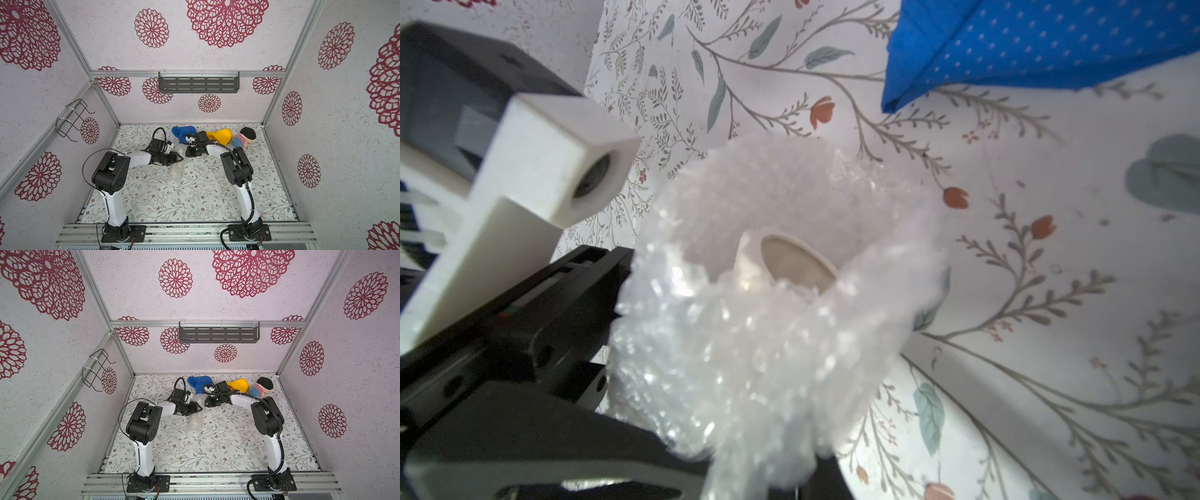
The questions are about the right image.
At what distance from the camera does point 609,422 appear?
Estimated at 9 centimeters.
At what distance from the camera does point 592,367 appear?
Estimated at 12 centimeters.
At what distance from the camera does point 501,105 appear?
Estimated at 7 centimeters.
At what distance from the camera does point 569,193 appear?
Estimated at 8 centimeters.
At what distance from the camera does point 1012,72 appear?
Estimated at 9 centimeters.
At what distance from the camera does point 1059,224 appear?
Estimated at 9 centimeters.
